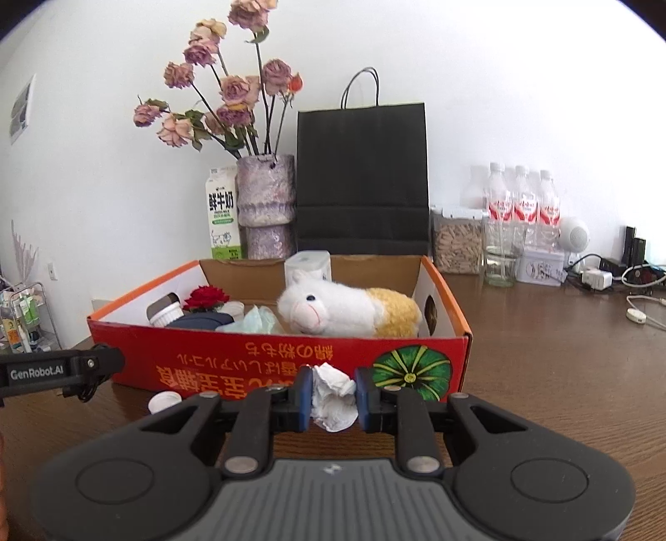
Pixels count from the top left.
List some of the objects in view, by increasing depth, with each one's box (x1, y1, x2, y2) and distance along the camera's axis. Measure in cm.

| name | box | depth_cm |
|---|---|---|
| red cardboard box | [88, 256, 472, 400] | 21.6 |
| white bottle cap | [148, 391, 182, 414] | 22.0 |
| white plush toy | [277, 275, 422, 338] | 23.2 |
| white bottle cap | [149, 302, 184, 328] | 30.8 |
| red rose | [184, 286, 230, 312] | 35.5 |
| white bottle cap | [215, 301, 245, 322] | 39.1 |
| red rose | [288, 73, 303, 94] | 41.7 |
| clear glass cup | [484, 246, 518, 287] | 49.6 |
| clear plastic bottle | [537, 170, 560, 248] | 52.3 |
| clear plastic jar | [431, 207, 484, 274] | 53.9 |
| clear plastic bottle | [513, 165, 538, 252] | 54.1 |
| black paper bag | [296, 103, 429, 255] | 55.0 |
| marbled ceramic vase | [236, 155, 296, 259] | 58.1 |
| milk carton | [206, 166, 243, 260] | 63.2 |

